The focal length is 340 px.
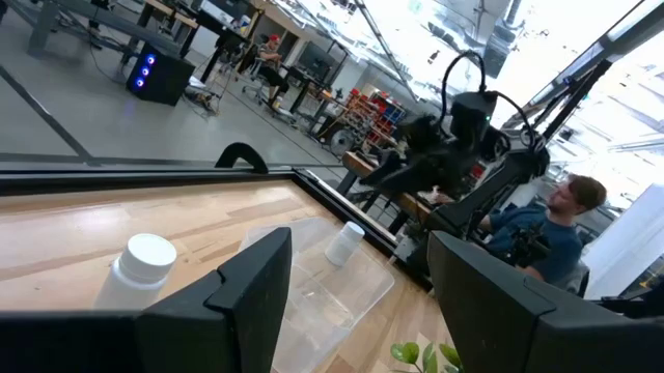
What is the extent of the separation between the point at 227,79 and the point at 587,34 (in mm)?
4058

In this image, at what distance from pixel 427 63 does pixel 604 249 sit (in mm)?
2878

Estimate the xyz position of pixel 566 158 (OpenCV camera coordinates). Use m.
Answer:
(2.744, -0.373, 3.926)

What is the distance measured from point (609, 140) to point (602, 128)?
0.496ft

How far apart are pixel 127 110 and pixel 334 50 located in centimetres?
280.6

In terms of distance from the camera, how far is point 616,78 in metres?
3.265

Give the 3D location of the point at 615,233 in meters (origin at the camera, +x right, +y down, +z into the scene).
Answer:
(2.680, 0.420, 3.163)

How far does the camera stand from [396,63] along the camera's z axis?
175.55 inches

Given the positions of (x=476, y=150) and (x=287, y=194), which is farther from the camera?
(x=287, y=194)

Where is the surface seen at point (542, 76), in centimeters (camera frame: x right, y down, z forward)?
(234.9, -128.5, 376.4)

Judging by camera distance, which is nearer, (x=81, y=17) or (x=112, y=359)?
(x=112, y=359)

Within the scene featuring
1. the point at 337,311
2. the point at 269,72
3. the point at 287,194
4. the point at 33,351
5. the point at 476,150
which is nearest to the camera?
the point at 33,351

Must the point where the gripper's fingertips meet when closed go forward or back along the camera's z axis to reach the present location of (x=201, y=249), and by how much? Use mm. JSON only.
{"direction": "forward", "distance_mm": 296}

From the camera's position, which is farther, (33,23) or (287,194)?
(33,23)

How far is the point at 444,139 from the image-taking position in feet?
1.765

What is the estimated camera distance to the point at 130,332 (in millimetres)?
34

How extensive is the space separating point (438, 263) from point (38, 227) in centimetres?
35.8

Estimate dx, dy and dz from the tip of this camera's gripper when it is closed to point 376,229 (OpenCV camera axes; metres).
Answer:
(0.093, 0.079, 0.720)

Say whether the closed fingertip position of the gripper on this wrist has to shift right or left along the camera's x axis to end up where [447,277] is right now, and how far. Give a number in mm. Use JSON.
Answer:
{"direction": "right", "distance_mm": 21}

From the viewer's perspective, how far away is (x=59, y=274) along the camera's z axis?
0.273m

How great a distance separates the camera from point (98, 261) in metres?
0.304

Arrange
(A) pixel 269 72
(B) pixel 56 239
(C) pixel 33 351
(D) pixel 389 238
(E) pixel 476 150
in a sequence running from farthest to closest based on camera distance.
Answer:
1. (A) pixel 269 72
2. (D) pixel 389 238
3. (E) pixel 476 150
4. (B) pixel 56 239
5. (C) pixel 33 351

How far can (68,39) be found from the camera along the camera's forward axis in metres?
3.384

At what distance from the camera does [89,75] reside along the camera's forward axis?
296.9 cm

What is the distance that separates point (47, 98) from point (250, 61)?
2632 millimetres

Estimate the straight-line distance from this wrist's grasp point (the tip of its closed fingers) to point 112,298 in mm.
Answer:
229

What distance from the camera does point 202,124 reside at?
11.557ft
